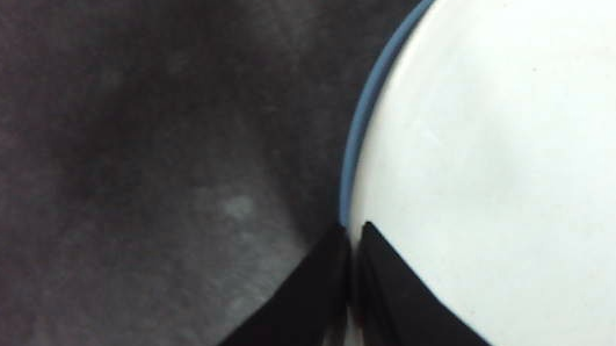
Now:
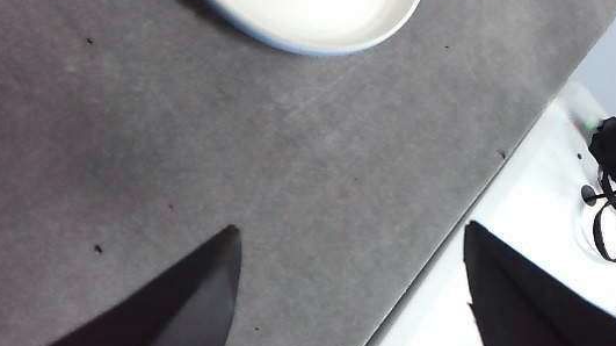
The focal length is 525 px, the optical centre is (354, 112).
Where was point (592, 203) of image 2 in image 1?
out of view
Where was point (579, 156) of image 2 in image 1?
out of view
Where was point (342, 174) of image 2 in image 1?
out of view
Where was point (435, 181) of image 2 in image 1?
out of view
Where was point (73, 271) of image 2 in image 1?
out of view
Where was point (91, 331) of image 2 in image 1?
on the gripper
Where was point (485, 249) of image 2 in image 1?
on the gripper
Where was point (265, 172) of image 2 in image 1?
out of view
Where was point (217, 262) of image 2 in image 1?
on the gripper
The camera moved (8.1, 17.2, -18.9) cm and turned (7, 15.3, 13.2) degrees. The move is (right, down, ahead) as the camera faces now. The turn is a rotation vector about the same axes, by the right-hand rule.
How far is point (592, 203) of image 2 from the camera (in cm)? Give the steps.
In image 1: out of view, so can't triangulate
Depth by eye ≈ 49.2 cm
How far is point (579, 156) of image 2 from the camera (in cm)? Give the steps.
In image 1: out of view, so can't triangulate
Depth by eye ≈ 50.8 cm
